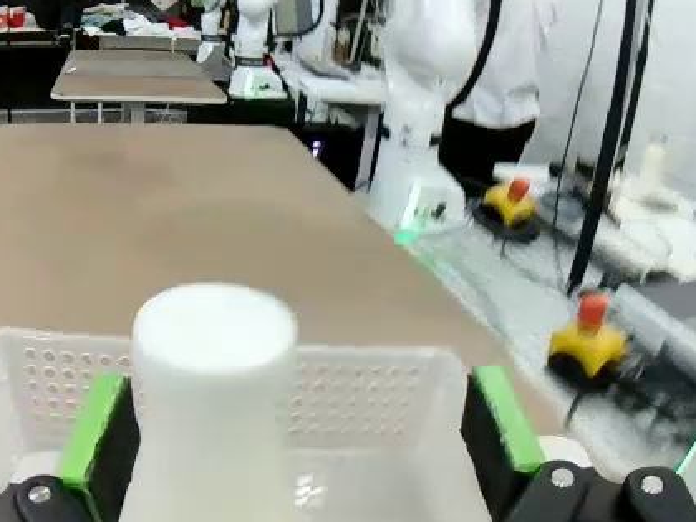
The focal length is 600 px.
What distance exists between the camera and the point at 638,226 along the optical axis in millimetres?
1225

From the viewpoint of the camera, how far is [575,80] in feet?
10.46

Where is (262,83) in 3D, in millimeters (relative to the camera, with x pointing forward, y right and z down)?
(2094, -305, -642)

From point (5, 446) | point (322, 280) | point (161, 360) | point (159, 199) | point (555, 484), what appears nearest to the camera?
point (555, 484)

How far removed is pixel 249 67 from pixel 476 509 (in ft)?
6.49

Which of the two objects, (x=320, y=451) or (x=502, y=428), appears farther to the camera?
(x=320, y=451)

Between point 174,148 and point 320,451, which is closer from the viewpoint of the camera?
point 320,451

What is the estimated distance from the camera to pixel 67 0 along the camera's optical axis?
142.85 inches

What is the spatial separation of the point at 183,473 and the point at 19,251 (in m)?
0.47

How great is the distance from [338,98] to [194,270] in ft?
5.64

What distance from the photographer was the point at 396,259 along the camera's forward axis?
2.205 feet

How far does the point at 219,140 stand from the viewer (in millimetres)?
1026

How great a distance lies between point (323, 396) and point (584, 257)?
0.63 metres

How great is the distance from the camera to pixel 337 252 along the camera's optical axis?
26.25 inches

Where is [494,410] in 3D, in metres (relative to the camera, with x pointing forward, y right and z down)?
(0.124, 0.032, 0.032)

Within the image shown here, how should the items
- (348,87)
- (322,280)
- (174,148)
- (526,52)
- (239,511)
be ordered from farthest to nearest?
(348,87), (526,52), (174,148), (322,280), (239,511)

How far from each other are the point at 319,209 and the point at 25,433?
514mm

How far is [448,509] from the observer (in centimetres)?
33.6

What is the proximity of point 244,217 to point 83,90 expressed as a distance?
4.768 ft

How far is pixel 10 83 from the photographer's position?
13.853ft

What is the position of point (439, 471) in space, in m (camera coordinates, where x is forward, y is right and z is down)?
(0.358, 0.059, 0.132)

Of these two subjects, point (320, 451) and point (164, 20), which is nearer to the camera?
point (320, 451)

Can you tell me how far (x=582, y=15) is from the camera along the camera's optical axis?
306.1 cm
